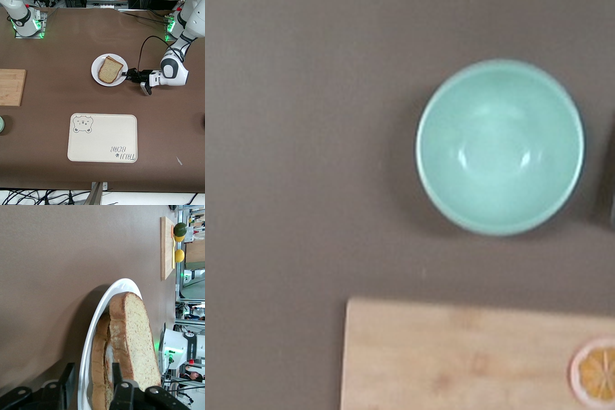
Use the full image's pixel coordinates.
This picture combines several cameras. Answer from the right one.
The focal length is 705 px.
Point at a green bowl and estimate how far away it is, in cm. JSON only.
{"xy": [498, 148], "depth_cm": 54.0}
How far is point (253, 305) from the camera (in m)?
0.576
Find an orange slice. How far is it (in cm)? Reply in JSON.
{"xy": [606, 372], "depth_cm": 56.0}
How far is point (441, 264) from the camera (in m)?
0.569
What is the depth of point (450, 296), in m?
0.573
